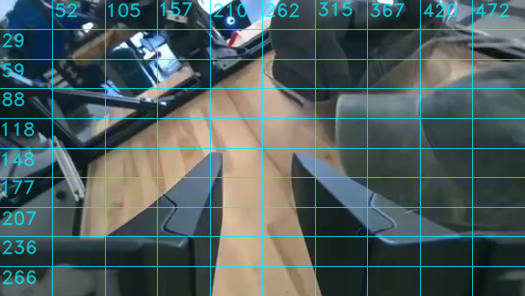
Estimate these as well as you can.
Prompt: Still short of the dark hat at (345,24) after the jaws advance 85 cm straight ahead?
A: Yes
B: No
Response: B

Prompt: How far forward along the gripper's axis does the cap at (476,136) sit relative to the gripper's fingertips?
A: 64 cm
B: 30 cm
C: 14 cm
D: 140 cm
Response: C

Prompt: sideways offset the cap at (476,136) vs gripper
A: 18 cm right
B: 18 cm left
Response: A

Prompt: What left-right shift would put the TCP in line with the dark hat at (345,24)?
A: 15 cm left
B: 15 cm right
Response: B

